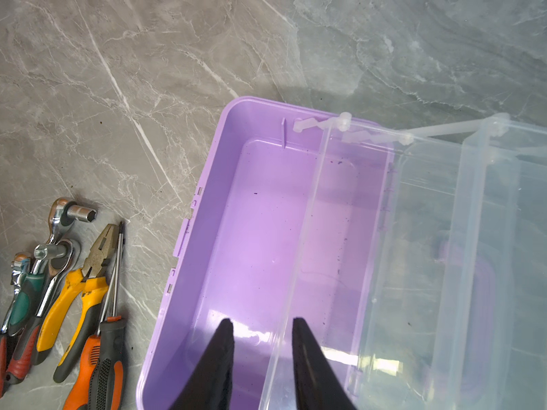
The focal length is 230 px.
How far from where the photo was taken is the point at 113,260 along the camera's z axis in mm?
272

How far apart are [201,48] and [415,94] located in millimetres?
283

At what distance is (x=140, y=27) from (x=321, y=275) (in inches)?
16.09

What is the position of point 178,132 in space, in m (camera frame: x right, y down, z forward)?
(-0.125, -0.089, 0.293)

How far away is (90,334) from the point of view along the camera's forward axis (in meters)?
0.248

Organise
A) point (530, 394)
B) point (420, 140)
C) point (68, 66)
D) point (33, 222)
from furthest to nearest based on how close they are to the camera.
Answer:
point (68, 66) > point (33, 222) > point (530, 394) > point (420, 140)

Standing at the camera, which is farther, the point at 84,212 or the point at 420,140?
the point at 84,212

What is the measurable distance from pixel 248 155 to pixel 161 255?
152 millimetres

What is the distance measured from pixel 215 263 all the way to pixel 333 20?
330 mm

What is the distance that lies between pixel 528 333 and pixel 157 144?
44.0 cm

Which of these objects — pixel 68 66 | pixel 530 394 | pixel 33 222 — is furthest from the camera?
pixel 68 66

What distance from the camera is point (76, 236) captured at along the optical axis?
0.918ft

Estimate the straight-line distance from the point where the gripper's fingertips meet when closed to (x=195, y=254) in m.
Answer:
0.146

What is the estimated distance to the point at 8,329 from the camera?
0.809ft

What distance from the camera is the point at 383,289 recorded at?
0.809 ft

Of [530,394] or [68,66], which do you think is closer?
[530,394]

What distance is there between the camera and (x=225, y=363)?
75mm

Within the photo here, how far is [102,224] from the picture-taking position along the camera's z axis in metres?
0.280

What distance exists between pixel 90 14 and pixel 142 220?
1.065 ft

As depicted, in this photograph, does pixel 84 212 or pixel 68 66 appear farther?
pixel 68 66

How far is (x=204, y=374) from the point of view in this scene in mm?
66

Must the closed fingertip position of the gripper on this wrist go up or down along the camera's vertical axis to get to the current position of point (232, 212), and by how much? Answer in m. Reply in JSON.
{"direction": "up", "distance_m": 0.040}

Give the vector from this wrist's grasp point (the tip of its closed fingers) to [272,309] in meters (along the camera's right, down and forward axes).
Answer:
(0.005, 0.056, 0.153)

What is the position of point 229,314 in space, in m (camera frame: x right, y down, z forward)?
(-0.049, 0.111, 0.250)

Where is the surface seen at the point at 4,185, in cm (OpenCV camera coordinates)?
(-37.1, -2.6, 29.8)

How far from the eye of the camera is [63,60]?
326mm

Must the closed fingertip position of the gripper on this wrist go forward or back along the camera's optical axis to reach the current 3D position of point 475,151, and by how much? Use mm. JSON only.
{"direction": "forward", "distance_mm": 41}
